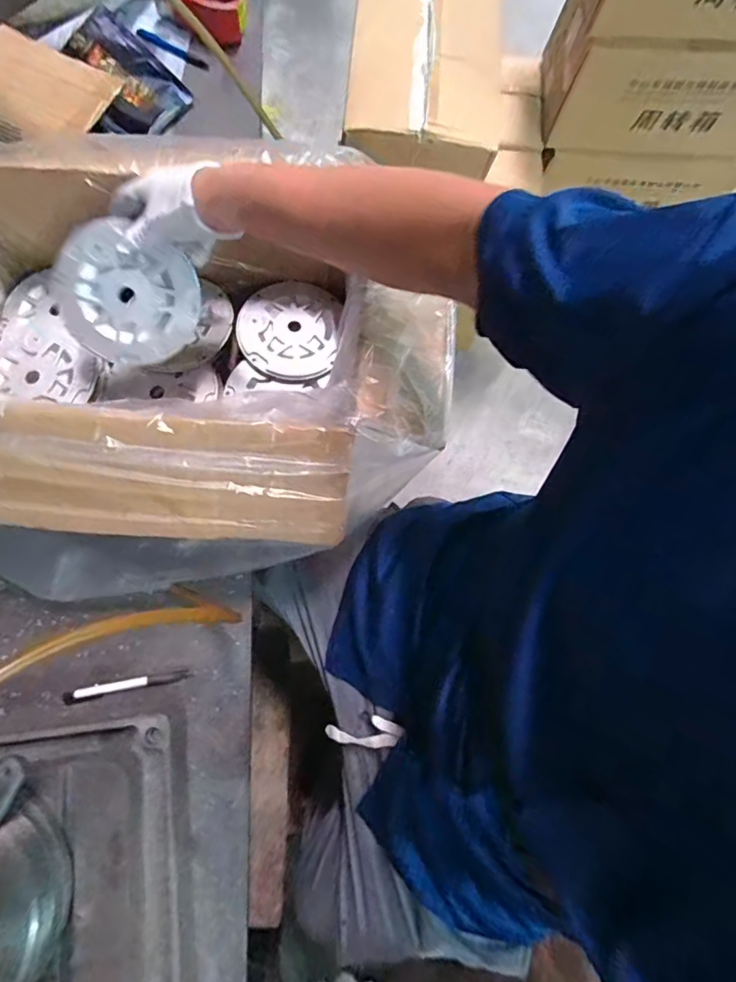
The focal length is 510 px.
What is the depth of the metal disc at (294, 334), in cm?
63.1
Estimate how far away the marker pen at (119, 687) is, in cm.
58.0
